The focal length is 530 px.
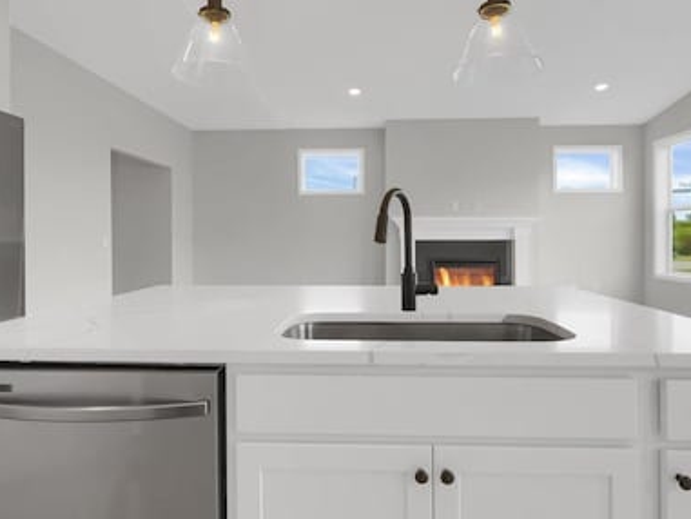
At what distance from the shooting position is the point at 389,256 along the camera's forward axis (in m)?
6.45

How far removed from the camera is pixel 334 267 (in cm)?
692

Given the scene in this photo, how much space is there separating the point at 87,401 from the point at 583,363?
1.02 metres

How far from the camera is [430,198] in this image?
6.35 meters

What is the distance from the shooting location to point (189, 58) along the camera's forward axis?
1.73m

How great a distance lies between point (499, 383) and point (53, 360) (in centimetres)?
92

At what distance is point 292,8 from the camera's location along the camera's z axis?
3.96m

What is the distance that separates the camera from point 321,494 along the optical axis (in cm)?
112

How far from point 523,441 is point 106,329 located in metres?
0.99

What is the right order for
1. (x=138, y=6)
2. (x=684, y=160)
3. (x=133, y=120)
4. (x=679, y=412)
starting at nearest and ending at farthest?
1. (x=679, y=412)
2. (x=138, y=6)
3. (x=133, y=120)
4. (x=684, y=160)

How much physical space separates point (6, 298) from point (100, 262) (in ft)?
7.63

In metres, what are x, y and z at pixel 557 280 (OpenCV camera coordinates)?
(2.70, 0.26, 6.81)

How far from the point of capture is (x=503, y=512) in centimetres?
110

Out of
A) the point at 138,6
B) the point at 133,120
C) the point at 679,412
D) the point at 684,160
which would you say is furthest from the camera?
the point at 684,160

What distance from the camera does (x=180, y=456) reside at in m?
1.12

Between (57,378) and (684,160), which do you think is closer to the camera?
(57,378)

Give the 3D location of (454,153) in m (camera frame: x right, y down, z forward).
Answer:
(1.30, -1.27, 6.30)

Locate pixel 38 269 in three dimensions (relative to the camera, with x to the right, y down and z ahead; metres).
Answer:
(-2.15, 0.07, 3.73)

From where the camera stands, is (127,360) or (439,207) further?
(439,207)

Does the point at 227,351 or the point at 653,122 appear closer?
the point at 227,351

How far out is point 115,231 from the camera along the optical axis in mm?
6197

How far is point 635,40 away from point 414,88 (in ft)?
6.55

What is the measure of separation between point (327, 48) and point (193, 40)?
307cm
